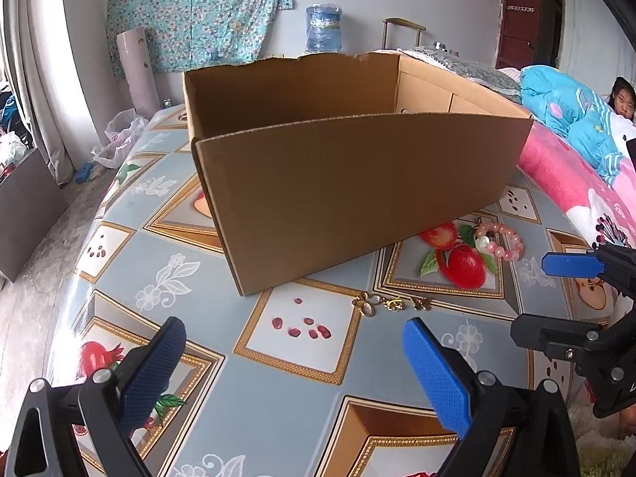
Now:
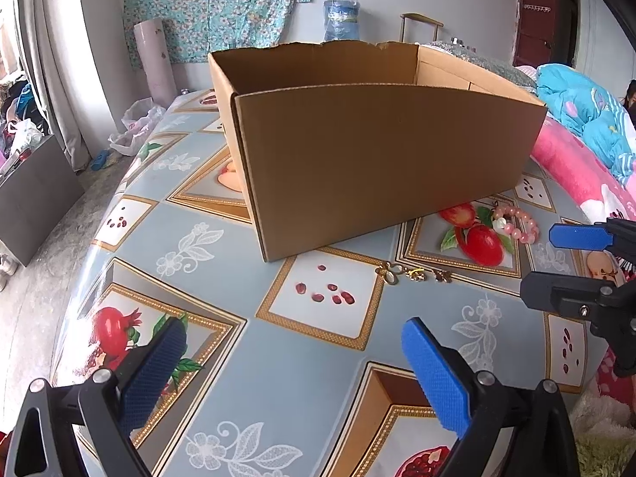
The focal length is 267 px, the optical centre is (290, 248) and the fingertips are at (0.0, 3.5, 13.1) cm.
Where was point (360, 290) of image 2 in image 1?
[337, 324]
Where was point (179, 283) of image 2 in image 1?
[158, 318]
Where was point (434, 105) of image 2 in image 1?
[412, 133]
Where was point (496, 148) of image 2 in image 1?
[479, 166]
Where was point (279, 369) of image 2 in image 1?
[258, 405]
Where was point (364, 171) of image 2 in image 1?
[337, 204]
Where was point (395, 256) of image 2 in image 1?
[373, 285]
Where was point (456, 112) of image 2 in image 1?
[436, 136]
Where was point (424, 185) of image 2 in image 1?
[402, 211]
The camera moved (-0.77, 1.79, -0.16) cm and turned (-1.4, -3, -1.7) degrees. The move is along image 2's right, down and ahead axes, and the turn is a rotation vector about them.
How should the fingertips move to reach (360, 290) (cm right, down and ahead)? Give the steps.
Match in image 1: (337, 324)
Lens distortion: small
Without the rotation = (337, 324) rotated by (1.4, 3, 1.7) degrees = (349, 319)
Disparity in y = 319 − 290 = 29 px
Pixels from centre = 319 − 248 = 71 px
Depth = (focal length × move down − pixels from centre × move ahead) / disparity = (267 × 1.79 − 71 × (-0.16)) / 29 = (477.93 − (-11.36)) / 29 = 489.29 / 29 = 16.9 cm
Right of the camera ≈ 4.6 cm
Down from the camera ≈ 2.7 cm
From the fingertips = (right, down, depth) − fingertips = (4.6, 2.7, 16.9) − (0.0, 3.5, 13.1) = (4.6, -0.8, 3.8) cm
Between the fingers? no
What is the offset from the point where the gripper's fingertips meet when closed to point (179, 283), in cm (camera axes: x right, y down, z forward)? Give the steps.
Match in image 1: (158, 318)
Lens distortion: too large to triangulate
Estimated depth ≈ 17.5 cm
Right of the camera ≈ -7.8 cm
Down from the camera ≈ 2.4 cm
From the fingertips = (right, down, depth) − fingertips = (-7.8, 2.4, 17.5) − (0.0, 3.5, 13.1) = (-7.8, -1.1, 4.4) cm
Between the fingers? no
